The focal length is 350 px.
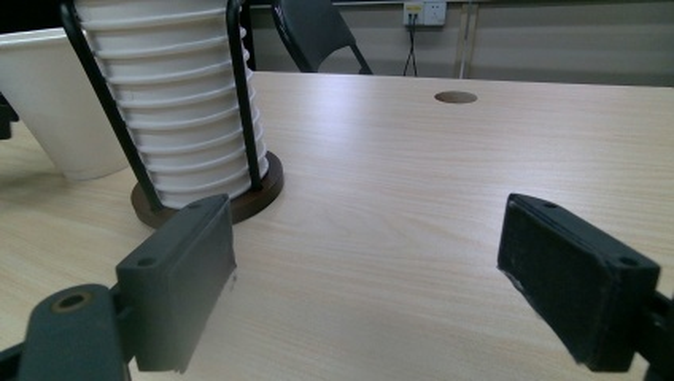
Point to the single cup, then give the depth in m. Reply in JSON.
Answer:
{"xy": [56, 102], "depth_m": 0.246}

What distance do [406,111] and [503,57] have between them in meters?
1.292

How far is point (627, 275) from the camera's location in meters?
0.063

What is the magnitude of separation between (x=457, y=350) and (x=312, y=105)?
0.332 meters

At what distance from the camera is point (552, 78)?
4.581 feet

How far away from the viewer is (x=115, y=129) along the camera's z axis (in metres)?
0.191

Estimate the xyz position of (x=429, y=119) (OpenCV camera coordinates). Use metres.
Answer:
(0.097, -0.073, 0.357)

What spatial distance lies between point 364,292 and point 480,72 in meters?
1.545

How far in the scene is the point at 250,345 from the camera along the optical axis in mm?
148

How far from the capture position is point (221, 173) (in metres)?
0.214

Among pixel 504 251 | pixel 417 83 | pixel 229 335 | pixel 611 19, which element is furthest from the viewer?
pixel 611 19

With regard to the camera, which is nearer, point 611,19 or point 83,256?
point 83,256

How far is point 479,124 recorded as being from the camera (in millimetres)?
339

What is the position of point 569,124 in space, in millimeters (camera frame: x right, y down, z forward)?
(222, -62, 326)

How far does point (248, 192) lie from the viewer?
9.10 inches

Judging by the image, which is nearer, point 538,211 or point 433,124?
point 538,211

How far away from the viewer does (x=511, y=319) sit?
151 mm
